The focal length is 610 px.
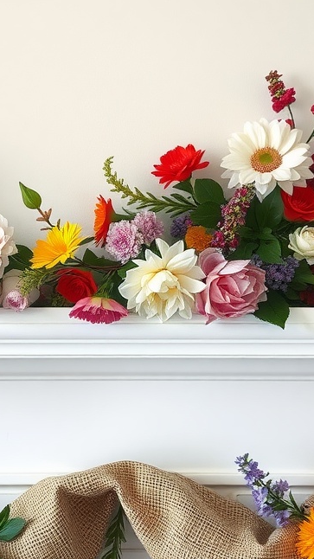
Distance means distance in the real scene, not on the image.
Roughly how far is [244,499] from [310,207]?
378mm

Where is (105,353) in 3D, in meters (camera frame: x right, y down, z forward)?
(-0.06, 0.09, 0.70)

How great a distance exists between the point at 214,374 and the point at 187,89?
36 centimetres

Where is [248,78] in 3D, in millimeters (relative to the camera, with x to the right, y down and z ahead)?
(116, -255, 790)

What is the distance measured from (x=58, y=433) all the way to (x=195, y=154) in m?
0.38

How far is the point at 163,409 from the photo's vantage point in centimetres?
76

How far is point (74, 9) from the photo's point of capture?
780 mm

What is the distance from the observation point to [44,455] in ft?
2.48

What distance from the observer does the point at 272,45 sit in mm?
791

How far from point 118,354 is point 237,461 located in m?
0.19

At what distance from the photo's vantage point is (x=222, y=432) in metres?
0.77

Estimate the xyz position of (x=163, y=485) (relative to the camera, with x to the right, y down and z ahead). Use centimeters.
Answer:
(1, 24, 69)

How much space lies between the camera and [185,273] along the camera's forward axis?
2.22ft

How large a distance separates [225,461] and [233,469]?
0.02 m

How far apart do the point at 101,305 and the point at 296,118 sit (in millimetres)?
357

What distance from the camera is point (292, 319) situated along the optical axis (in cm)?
70

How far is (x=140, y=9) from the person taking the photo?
2.57 ft

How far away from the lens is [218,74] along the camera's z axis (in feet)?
2.58
